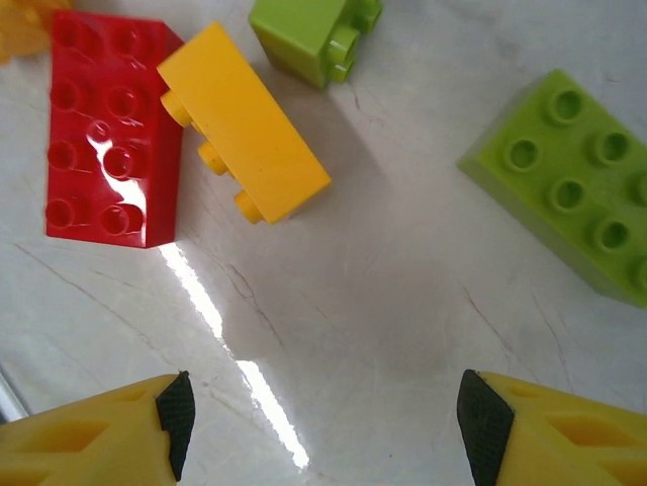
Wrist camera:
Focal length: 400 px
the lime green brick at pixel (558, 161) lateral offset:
6.3 centimeters to the right.
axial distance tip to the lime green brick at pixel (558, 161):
3.7 centimeters.
